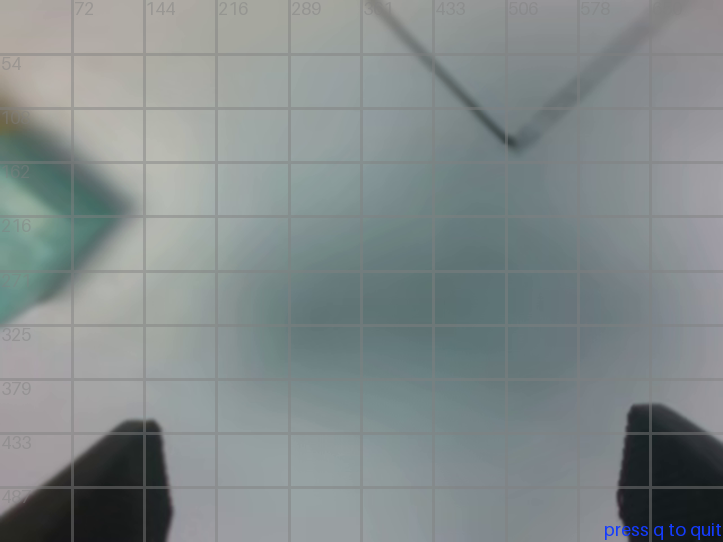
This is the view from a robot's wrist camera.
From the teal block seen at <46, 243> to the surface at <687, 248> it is 10.2 inches.
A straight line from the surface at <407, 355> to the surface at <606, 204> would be 4.1 inches long.
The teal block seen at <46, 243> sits 8.5 inches from the camera.
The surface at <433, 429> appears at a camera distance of 9.8 inches.
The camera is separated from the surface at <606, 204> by 9.3 inches.
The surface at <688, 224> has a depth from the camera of 9.5 inches.
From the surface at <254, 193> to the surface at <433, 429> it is 5.0 inches.
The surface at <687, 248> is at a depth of 9.6 inches.
